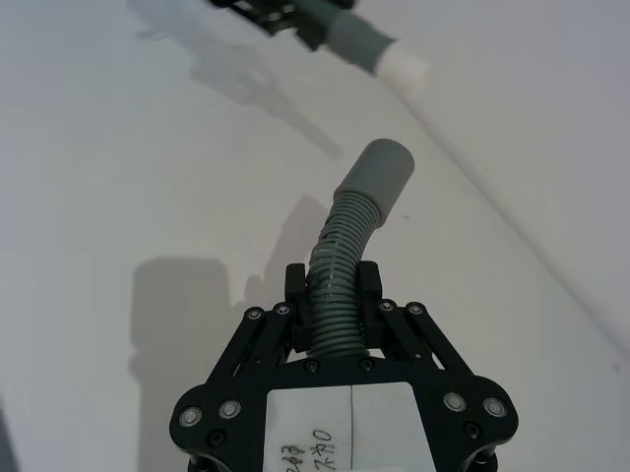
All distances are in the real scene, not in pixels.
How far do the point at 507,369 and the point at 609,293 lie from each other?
0.710ft

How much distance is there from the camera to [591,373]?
1.071 feet

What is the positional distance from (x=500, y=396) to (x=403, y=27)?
49.2cm

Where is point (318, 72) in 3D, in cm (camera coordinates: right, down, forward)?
(0.2, -17.9, 42.2)

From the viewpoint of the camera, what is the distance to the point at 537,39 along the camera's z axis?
38.9 centimetres

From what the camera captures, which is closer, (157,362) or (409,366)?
(409,366)

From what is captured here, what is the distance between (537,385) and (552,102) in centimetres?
29.0

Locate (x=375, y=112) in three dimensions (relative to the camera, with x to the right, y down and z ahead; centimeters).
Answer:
(6.4, -13.4, 42.0)

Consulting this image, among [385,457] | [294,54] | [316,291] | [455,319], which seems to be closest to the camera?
[385,457]

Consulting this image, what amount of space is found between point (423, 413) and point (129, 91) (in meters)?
0.316

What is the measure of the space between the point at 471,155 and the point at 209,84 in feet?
1.000

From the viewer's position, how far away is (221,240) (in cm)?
25.9

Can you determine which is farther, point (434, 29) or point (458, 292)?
point (434, 29)

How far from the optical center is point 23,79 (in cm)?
27.5

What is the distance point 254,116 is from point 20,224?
19.5cm

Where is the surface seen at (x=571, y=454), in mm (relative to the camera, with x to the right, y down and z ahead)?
(179, 155, 270)

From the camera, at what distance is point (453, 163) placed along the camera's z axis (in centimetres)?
42.4

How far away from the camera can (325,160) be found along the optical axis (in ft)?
1.120

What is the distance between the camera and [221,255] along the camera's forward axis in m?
0.253

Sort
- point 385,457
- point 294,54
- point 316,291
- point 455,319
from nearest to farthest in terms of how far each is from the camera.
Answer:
point 385,457 → point 316,291 → point 455,319 → point 294,54

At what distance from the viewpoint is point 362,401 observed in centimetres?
10.2

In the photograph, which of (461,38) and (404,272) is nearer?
(404,272)

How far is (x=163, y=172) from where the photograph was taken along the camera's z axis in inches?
10.79
